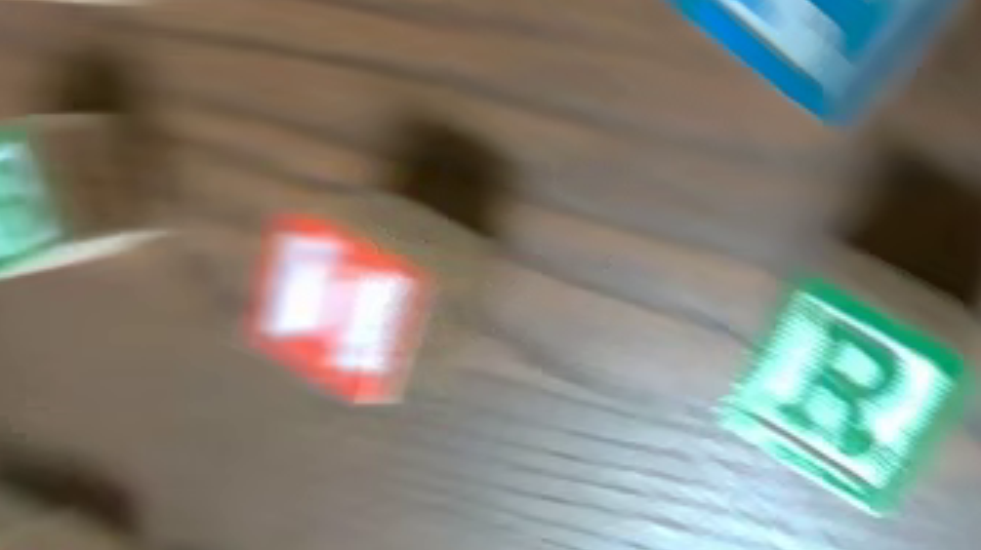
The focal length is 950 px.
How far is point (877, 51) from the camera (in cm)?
13.4
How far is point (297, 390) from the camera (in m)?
0.23
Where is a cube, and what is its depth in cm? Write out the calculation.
Location: (27, 197)
Endpoints: (9, 120), (43, 271)
Size in pixels = √((43 - 9)² + (271 - 120)²) = 155 px
True size ≈ 3.3 cm
Depth = focal length · true size / size in pixels = 950 · 3.3 / 155 = 20.2 cm
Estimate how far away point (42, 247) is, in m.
0.20
